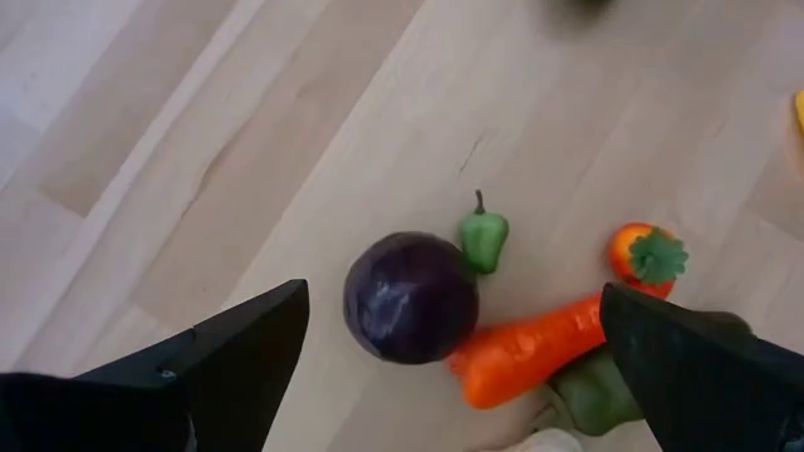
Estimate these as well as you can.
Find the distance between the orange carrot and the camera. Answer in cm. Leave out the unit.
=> 20.9
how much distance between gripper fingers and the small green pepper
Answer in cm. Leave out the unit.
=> 11.8
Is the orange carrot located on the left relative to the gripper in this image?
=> no
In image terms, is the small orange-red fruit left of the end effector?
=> no
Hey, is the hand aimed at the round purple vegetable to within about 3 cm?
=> no
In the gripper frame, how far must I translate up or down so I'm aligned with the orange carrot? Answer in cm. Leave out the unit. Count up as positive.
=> -7.6
